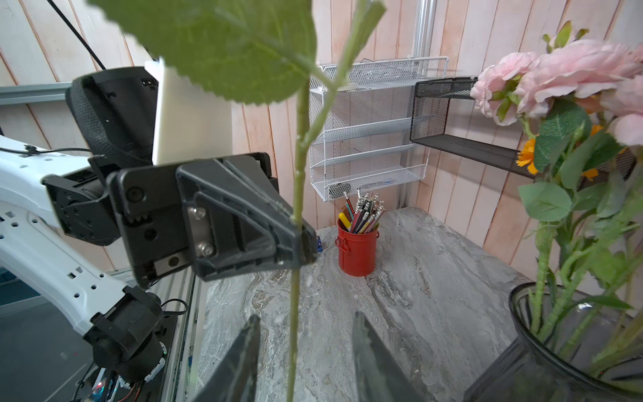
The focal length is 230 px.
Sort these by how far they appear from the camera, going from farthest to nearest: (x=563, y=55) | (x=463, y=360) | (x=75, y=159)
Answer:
(x=463, y=360) → (x=75, y=159) → (x=563, y=55)

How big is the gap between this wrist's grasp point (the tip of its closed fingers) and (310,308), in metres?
0.422

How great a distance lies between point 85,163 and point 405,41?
2.466ft

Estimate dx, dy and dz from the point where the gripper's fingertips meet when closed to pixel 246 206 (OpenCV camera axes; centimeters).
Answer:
(-3.0, -4.7, 1.3)

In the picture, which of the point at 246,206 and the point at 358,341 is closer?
the point at 358,341

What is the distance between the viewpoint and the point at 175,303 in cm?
51.6

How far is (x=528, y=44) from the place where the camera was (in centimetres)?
43.9

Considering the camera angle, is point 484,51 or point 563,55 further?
point 484,51

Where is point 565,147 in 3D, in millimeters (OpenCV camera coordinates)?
(215, -39, 187)

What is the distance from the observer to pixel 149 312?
343 mm

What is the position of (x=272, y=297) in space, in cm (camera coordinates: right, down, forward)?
(-8.3, 21.3, 51.3)

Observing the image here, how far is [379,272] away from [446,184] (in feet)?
1.125

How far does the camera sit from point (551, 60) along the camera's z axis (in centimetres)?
19.7

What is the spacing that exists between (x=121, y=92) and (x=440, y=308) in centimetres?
57.2

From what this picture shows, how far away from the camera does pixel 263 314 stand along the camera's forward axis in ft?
1.570

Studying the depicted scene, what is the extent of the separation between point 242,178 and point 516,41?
2.089ft

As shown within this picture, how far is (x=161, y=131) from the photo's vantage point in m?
0.129

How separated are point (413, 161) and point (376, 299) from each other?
1.370ft

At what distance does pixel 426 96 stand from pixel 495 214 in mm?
323

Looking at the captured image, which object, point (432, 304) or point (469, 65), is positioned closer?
point (432, 304)

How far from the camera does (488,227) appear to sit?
57.7 cm

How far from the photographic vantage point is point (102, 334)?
30.9 cm

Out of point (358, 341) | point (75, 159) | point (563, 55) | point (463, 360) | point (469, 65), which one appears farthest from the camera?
point (469, 65)

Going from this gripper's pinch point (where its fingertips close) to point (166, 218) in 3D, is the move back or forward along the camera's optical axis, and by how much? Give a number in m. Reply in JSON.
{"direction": "forward", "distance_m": 0.031}

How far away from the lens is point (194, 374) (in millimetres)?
389

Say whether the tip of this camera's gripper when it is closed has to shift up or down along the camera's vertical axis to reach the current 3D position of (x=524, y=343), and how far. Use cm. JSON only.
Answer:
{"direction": "down", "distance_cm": 7.2}

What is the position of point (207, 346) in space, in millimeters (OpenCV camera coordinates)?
(-193, 265, 429)
